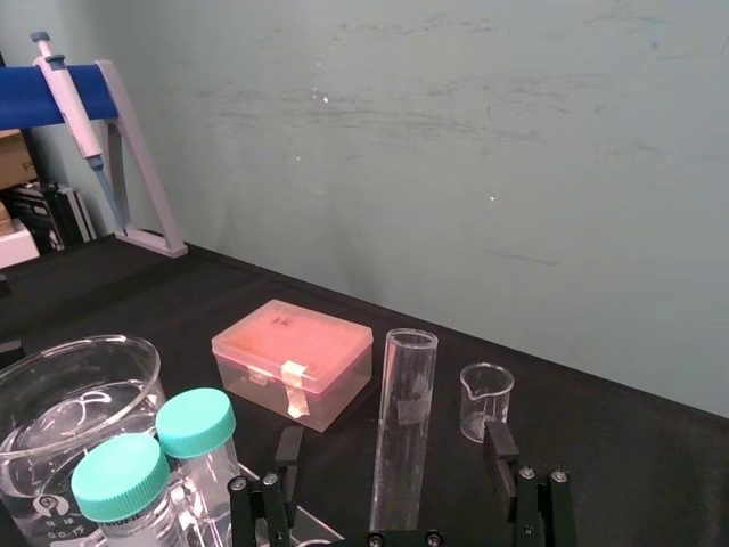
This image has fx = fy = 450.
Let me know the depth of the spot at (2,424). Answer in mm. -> 238
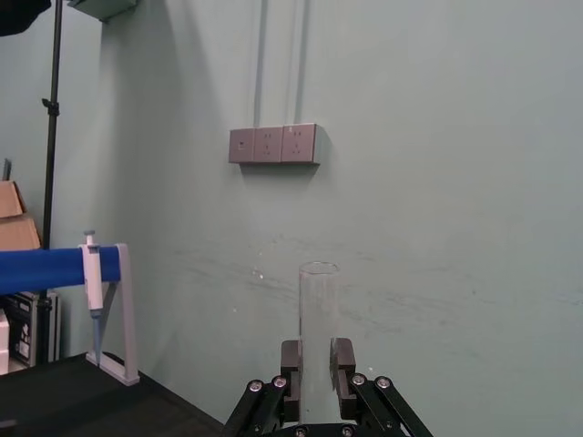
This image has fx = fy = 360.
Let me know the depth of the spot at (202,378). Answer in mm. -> 1078
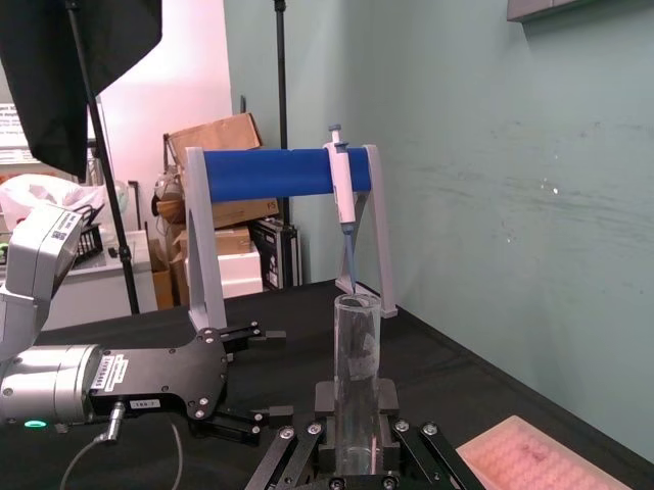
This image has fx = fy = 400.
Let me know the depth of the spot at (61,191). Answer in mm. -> 1252
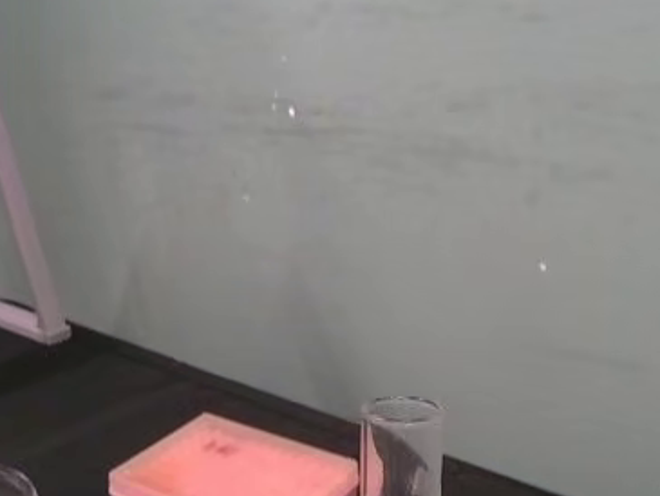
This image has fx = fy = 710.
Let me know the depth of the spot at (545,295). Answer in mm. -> 729
